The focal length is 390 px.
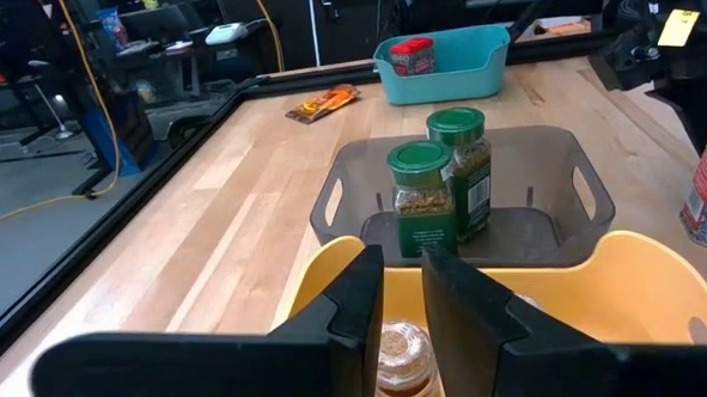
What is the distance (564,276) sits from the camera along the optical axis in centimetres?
23.9

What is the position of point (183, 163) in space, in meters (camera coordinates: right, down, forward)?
(-0.266, -0.055, 0.605)

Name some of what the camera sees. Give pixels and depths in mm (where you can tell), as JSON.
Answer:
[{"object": "teal tray", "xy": [442, 66]}, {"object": "grey tray", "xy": [353, 182], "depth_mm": 374}]

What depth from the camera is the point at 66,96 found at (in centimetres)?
247.2

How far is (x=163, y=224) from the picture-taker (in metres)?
0.466

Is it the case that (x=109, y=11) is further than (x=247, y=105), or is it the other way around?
(x=109, y=11)

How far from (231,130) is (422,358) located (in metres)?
0.582

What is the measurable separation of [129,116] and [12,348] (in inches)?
112.17

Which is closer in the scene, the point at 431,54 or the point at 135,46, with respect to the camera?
the point at 431,54

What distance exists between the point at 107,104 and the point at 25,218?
0.915m

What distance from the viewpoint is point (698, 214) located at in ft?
0.995

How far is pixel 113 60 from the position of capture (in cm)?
226.6

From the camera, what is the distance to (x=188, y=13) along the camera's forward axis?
229.2 cm

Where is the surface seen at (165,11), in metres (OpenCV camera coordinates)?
(-1.094, -1.090, 2.234)

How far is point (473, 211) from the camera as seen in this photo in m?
0.329

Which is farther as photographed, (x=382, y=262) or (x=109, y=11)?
(x=109, y=11)

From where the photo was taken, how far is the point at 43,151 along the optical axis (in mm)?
3510

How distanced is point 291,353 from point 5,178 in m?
4.254
